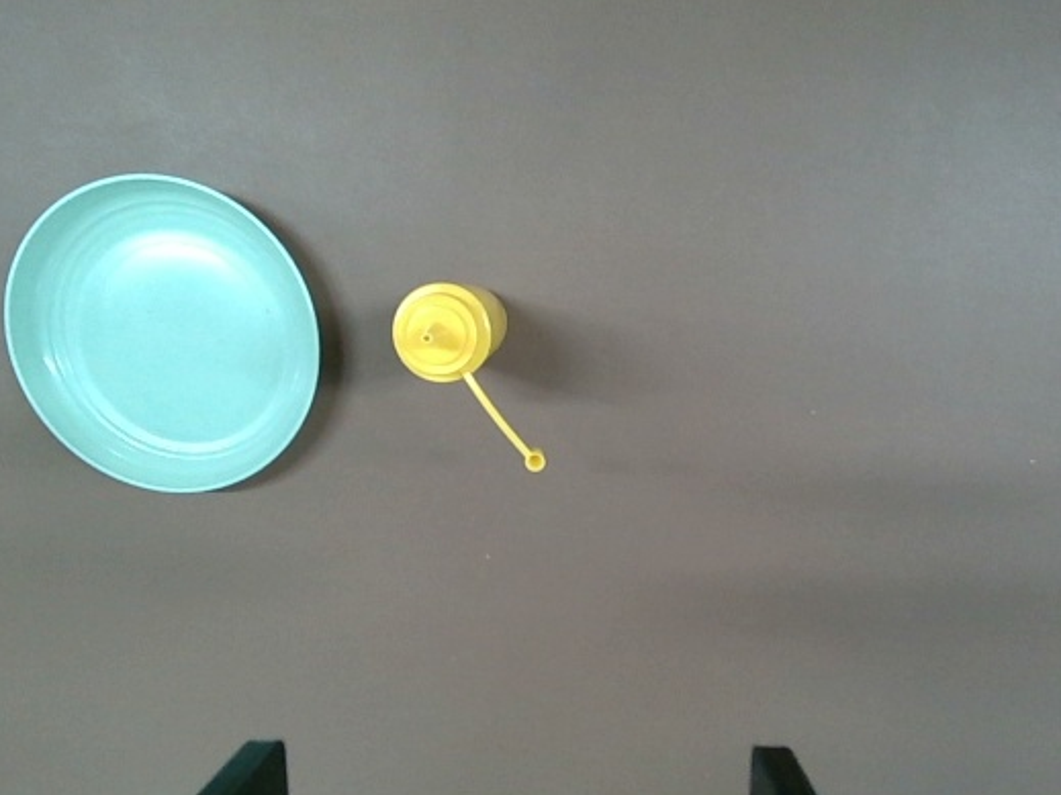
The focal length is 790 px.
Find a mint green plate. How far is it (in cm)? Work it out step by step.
Pixel: (160, 328)
Edges: (161, 176), (161, 489)
Size in pixels = 489 - 176 = 313 px
Physical size ~ 19.8 cm
Distance = focal length * physical size / size in pixels = 790 * 19.8 / 313 = 50.0 cm
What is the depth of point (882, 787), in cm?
59.8
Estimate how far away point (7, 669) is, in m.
0.582
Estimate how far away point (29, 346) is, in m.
0.502
